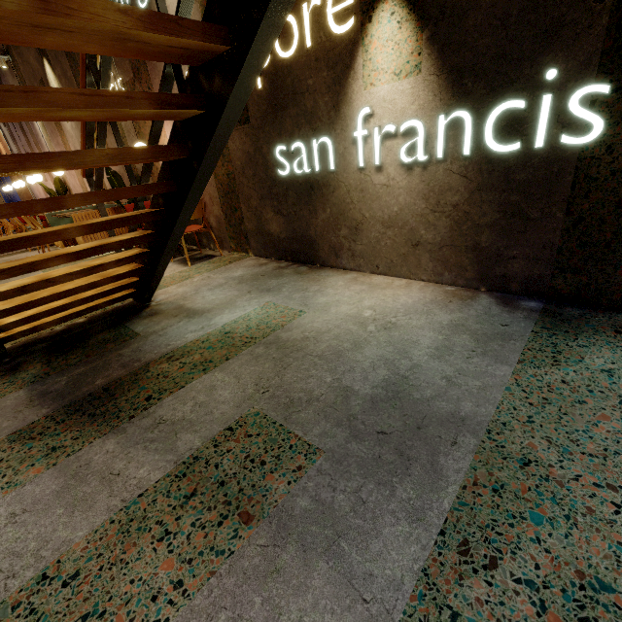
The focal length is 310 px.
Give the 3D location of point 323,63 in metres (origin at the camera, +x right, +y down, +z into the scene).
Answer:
(0.11, -2.15, 2.71)

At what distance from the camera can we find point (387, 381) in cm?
172

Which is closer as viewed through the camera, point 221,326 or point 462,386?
point 462,386

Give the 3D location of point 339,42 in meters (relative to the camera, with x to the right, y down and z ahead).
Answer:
(0.23, -2.20, 2.55)

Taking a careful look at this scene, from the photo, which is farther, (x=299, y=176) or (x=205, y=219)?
(x=205, y=219)

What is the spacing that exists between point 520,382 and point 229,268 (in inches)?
135

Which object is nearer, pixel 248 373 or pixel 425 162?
pixel 248 373

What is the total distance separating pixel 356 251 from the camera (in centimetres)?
328

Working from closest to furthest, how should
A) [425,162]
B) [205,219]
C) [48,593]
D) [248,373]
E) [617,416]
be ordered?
1. [48,593]
2. [617,416]
3. [248,373]
4. [425,162]
5. [205,219]

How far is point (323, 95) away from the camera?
2.83 meters

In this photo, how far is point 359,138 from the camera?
274 centimetres

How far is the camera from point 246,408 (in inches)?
65.4

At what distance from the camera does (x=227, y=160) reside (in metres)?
4.04

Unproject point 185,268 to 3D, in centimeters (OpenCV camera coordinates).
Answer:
(-177, -59, 437)

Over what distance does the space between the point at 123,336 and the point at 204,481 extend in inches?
72.1

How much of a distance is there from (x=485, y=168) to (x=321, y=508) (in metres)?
2.40

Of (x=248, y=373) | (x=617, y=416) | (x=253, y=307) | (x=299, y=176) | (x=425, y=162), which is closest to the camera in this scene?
(x=617, y=416)

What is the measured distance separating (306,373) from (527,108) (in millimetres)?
2167

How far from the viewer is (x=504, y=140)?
82.7 inches

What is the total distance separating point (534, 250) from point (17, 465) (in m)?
3.34

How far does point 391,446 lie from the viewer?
4.40 ft

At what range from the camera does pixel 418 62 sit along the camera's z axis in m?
2.25

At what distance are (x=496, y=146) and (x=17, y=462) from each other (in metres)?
3.34
